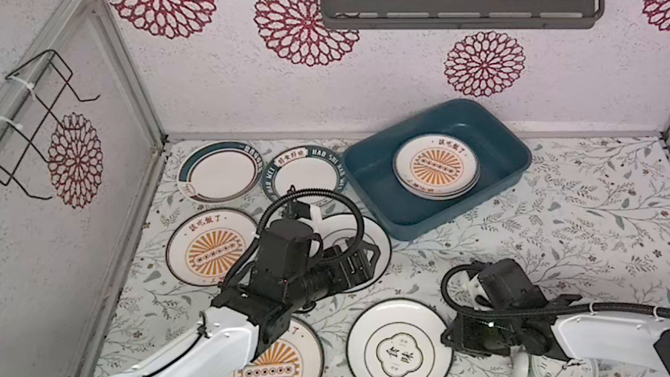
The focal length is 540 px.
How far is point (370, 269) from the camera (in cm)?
78.5
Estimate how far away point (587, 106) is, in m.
1.244
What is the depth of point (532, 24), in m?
0.964
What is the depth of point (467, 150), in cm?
118.4
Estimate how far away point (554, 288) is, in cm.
99.6
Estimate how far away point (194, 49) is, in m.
1.108
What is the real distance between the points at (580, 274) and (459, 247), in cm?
22.9
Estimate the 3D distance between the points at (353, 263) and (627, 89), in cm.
79.0
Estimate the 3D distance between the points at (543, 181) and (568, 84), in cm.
22.4
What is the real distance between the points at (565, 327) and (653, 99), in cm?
77.6
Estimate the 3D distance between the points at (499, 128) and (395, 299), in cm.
44.9
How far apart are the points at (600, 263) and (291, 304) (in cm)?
63.2
